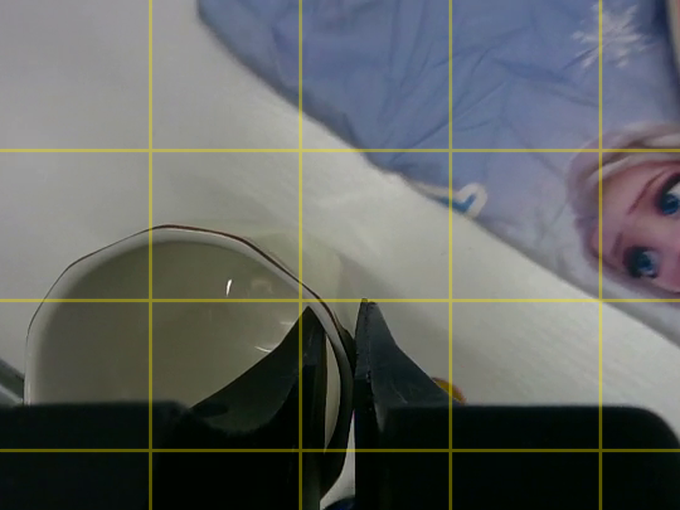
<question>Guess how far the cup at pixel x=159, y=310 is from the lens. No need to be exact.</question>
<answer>Around 167 mm.</answer>
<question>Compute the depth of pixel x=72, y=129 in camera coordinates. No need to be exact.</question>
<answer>275 mm or so.</answer>
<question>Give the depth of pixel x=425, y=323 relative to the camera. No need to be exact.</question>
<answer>Estimated at 254 mm.</answer>
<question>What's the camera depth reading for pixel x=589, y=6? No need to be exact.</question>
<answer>About 221 mm.</answer>
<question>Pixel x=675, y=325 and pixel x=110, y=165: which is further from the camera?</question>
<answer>Looks like pixel x=110, y=165.</answer>
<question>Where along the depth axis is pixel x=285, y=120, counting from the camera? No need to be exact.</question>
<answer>The depth is 257 mm.</answer>
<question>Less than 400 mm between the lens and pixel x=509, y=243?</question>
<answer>yes</answer>
